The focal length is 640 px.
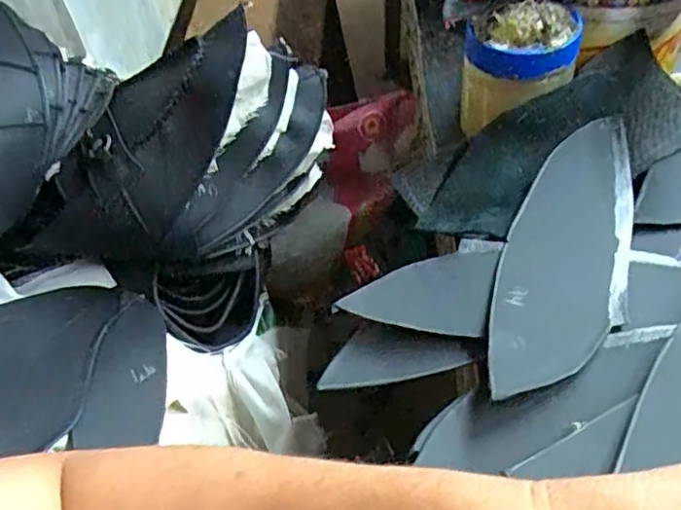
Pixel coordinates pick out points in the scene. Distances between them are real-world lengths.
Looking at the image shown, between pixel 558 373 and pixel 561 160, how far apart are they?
167mm

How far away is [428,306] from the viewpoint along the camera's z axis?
361mm

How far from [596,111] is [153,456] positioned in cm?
35.1

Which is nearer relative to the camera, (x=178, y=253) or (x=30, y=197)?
(x=30, y=197)

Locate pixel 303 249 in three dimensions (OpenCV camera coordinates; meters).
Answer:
(-0.045, -0.006, 0.766)

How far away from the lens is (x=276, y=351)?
0.607 m

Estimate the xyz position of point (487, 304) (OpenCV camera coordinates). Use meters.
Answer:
(0.081, 0.027, 0.352)

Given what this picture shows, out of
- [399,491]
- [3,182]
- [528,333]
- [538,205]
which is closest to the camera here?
[399,491]

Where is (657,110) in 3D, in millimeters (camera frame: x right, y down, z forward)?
(218, -99, 439)

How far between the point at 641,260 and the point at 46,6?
800 millimetres

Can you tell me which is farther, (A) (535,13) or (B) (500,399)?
(A) (535,13)

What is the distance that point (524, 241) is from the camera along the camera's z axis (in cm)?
37.9

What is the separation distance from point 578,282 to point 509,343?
0.063m

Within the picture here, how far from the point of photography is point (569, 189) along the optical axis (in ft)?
1.326

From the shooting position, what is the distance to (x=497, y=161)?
1.451 feet

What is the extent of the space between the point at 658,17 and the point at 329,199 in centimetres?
41.9

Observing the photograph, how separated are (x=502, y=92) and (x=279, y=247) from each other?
0.380 m

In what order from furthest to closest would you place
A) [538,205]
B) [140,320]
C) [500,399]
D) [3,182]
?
[140,320], [3,182], [538,205], [500,399]

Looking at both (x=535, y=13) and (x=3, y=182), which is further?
(x=3, y=182)

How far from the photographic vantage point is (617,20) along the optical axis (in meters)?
0.439

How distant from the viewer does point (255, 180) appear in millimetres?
584

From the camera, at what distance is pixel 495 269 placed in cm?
37.0

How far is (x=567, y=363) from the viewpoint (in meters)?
0.316
